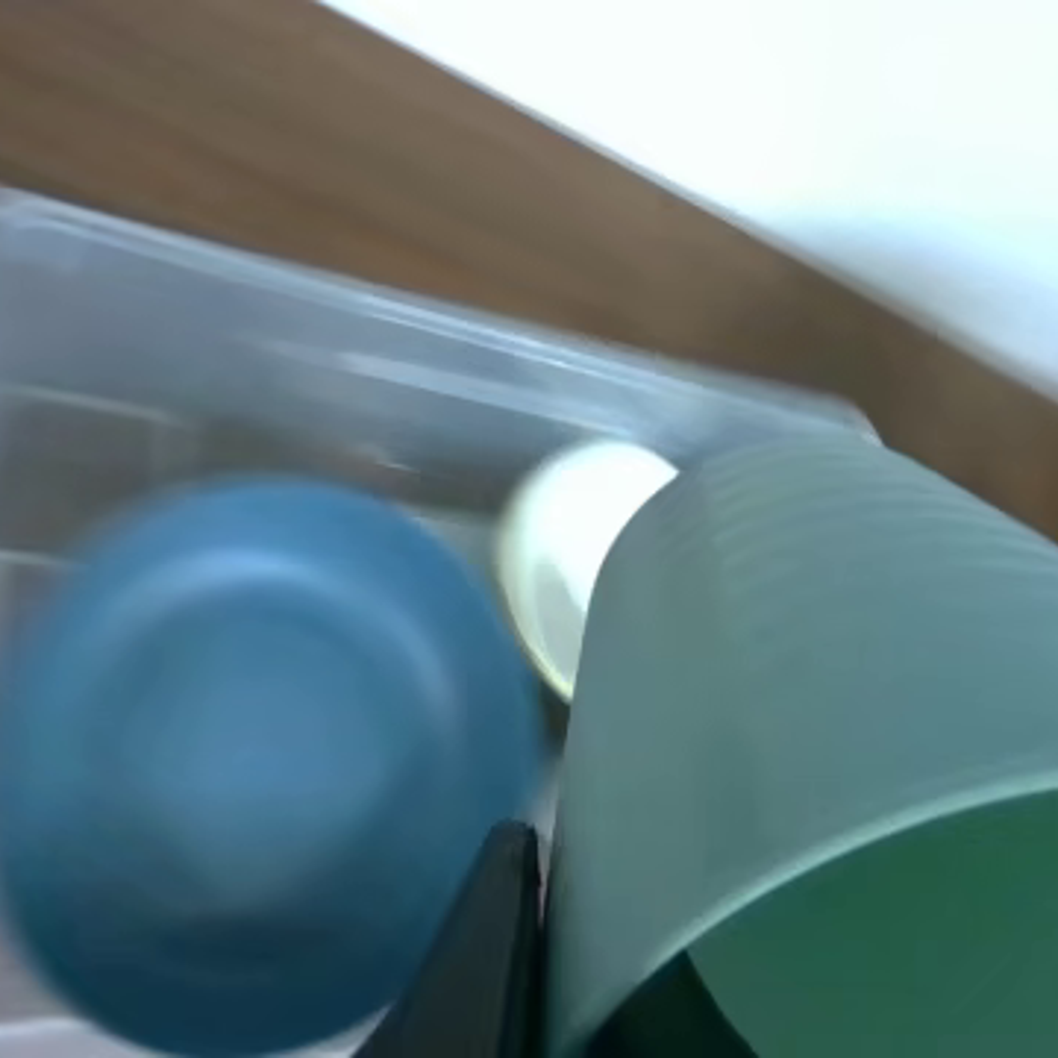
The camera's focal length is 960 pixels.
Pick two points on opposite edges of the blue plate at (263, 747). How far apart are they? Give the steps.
Actual span ≈ 19.9 cm
Edges: (82, 1009), (404, 517)
Span in the image = sqrt((404 - 82)^2 + (1009 - 517)^2) = 588 px
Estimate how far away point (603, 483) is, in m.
0.447
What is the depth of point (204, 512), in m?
0.351
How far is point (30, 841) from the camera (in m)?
0.317
